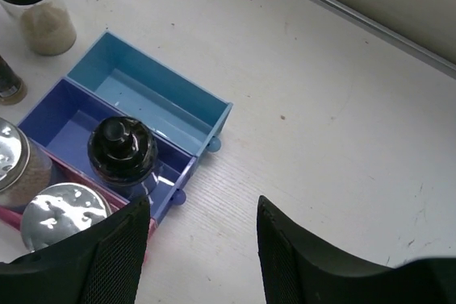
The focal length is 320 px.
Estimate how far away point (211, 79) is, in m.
0.437
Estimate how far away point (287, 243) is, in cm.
8.9
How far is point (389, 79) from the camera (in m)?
0.481
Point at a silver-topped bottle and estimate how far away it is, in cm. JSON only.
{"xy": [65, 209], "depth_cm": 21.5}
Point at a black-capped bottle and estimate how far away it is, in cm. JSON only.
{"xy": [123, 150], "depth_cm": 25.7}
